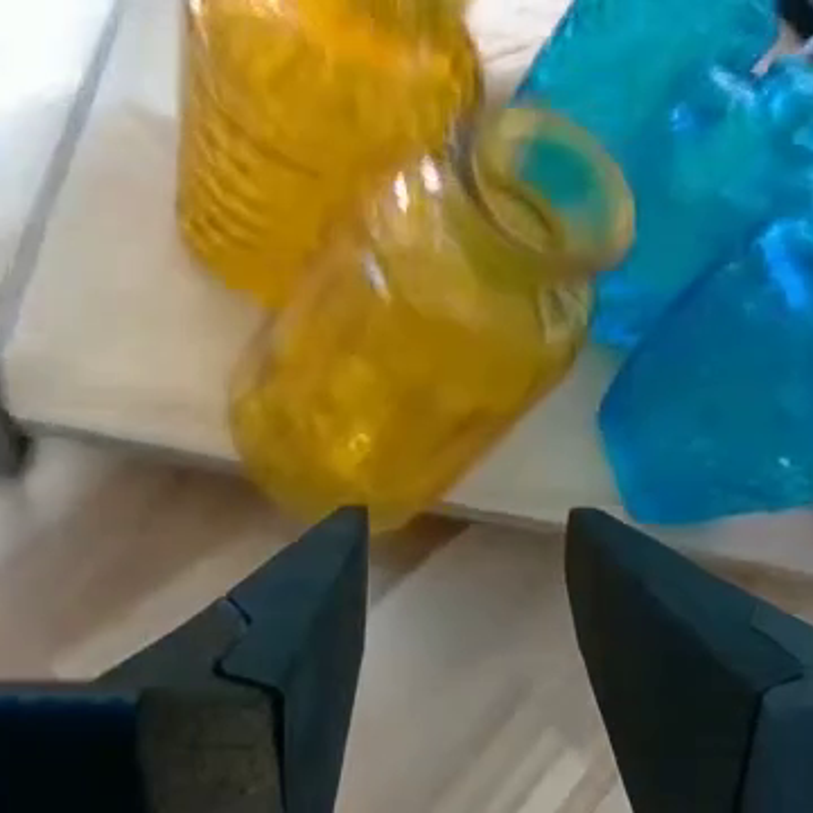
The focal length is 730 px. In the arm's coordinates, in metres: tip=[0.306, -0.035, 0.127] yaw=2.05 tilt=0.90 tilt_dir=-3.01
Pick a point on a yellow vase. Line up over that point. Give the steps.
Yellow vase: pixel (407, 339)
Spot straight below the gripper: (263, 669)
Gap right in the image ≈ -0.001 m
Gap up in the image ≈ 0.049 m
Image right, in the arm's axes = (cos(yaw), sin(yaw)) = (cos(2.05), sin(2.05)) = (-0.461, 0.887)
Image up, in the arm's axes = (-sin(yaw), cos(yaw)) = (-0.887, -0.461)
Move = gap right × image right + gap up × image up = -0.001 × (-0.461, 0.887) + 0.049 × (-0.887, -0.461) = (-0.043, -0.023) m
New position = tip + move = (0.306, -0.035) + (-0.043, -0.023) = (0.263, -0.058) m
Length of the move = √((-0.043)² + (-0.023)²) = 0.049 m
Lined up before moving (within 0.02 m)? 0.049 ≥ 0.02, so no
